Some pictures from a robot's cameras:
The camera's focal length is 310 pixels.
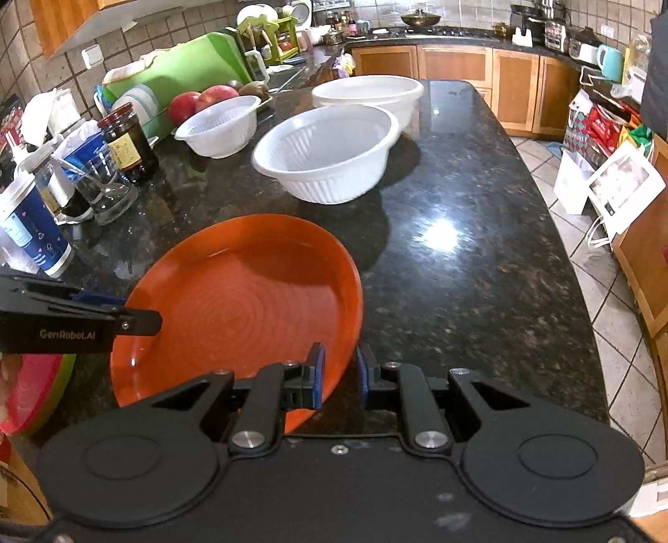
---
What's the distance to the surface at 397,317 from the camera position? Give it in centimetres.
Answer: 19.4 cm
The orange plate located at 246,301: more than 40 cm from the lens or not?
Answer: no
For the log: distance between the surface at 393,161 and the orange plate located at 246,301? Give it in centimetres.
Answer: 21.6 cm
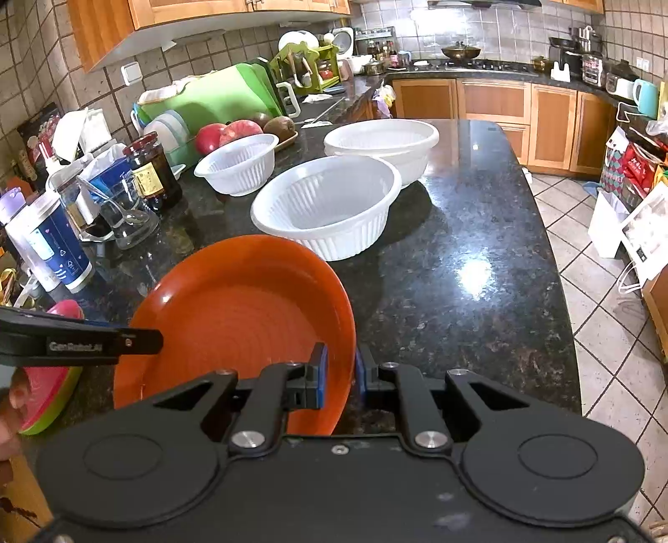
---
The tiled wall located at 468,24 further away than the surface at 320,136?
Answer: yes
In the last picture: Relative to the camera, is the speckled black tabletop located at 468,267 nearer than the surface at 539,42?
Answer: yes
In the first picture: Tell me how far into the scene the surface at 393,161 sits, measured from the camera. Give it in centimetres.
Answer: 31.5 cm
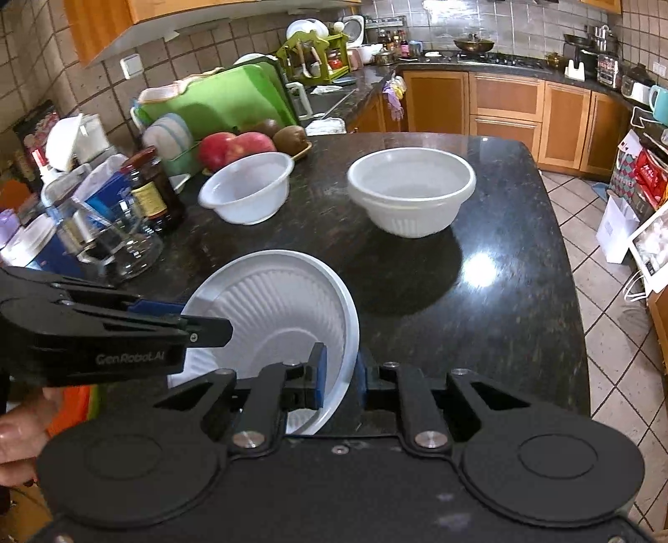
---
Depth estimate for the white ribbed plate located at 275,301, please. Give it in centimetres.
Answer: 20.0 cm
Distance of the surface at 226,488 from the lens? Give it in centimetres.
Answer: 4.2 cm
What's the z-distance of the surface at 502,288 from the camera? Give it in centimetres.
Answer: 26.0 cm
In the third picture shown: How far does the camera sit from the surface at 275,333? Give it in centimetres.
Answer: 20.4 cm
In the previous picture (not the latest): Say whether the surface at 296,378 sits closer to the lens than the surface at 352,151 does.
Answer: yes
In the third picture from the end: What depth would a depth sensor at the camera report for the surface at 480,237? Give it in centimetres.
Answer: 22.7 cm
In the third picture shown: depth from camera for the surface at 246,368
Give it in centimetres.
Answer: 19.8 cm
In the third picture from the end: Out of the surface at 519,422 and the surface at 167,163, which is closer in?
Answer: the surface at 519,422
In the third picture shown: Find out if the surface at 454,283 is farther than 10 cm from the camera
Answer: yes
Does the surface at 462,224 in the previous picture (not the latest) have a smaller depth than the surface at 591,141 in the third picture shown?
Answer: yes
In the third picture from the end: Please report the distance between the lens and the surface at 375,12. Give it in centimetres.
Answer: 208.9 cm
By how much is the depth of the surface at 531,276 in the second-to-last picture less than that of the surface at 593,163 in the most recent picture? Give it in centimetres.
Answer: 165.4 cm
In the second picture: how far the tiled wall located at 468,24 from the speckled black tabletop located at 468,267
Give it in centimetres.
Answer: 299.4 cm
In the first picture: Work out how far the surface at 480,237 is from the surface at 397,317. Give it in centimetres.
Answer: 9.8 cm
